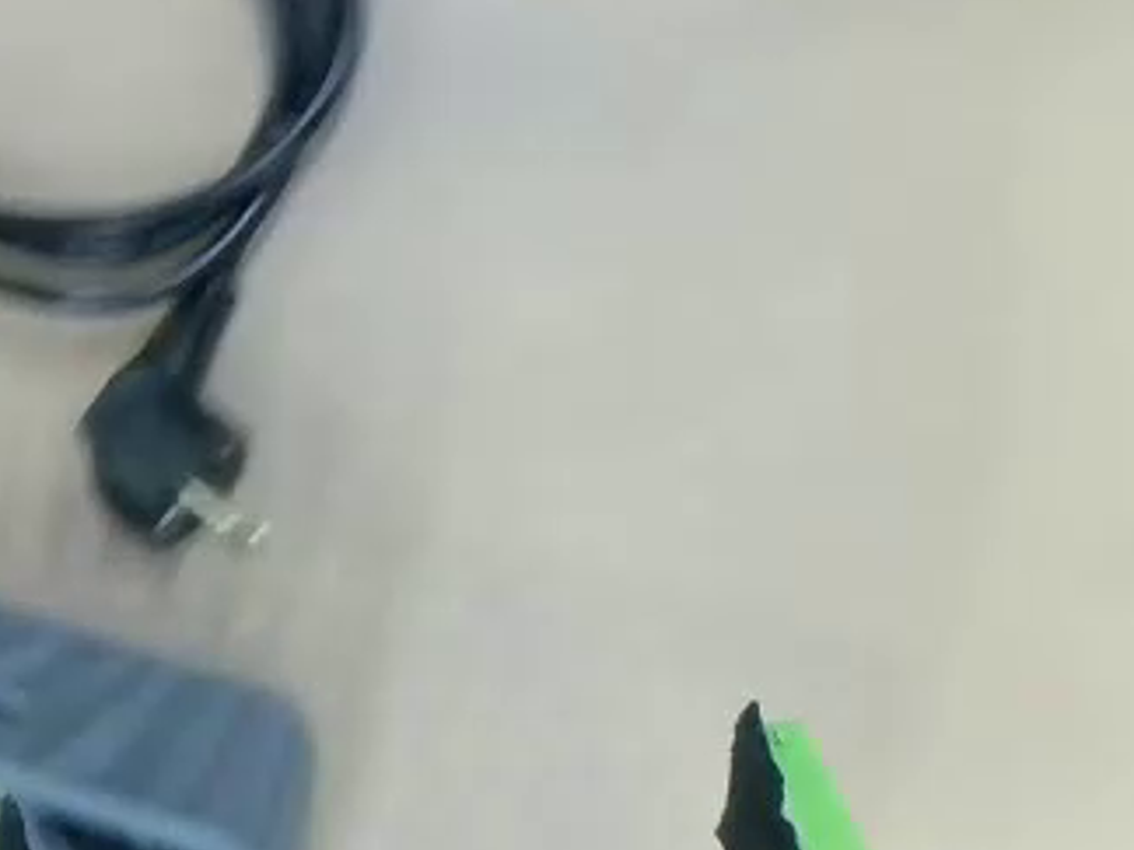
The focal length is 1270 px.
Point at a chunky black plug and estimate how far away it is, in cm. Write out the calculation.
Position in the image: (166, 456)
Opposite edges: (82, 439), (220, 418)
Size in the image = √((220 − 82)² + (439 − 418)²) = 140 px
Real size ≈ 3.6 cm
Distance = focal length × real size / size in the image = 1270 × 3.6 / 140 = 32.7 cm
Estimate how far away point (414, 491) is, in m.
0.336
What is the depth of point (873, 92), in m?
0.320
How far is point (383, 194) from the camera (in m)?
0.328
